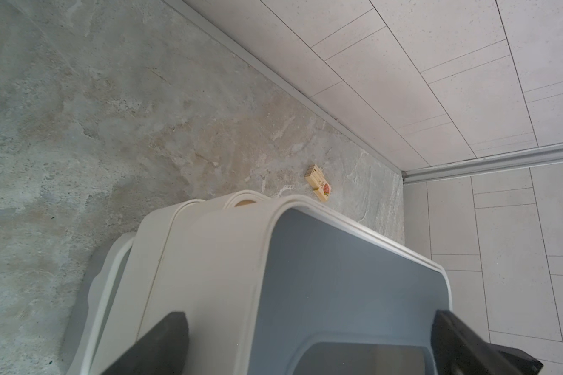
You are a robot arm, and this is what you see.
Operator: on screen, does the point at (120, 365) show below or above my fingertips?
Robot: below
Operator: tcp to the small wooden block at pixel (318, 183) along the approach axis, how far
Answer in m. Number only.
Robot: 0.377
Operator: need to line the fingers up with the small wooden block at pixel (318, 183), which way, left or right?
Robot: right
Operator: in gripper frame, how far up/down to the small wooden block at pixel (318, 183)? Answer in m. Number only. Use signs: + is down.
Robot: 0.182
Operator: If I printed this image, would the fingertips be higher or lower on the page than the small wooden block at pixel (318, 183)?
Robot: lower
